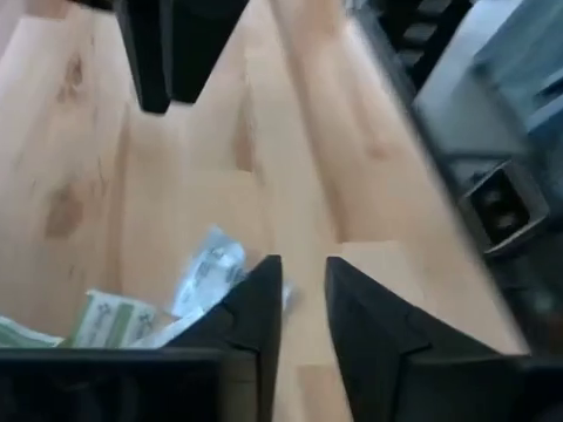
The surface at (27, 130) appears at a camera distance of 23.3 cm.
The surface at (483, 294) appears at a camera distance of 23.2 cm.
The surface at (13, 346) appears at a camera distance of 15.7 cm.
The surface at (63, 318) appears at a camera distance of 17.1 cm.
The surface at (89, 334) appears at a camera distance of 16.7 cm.
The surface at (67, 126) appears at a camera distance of 24.2 cm.
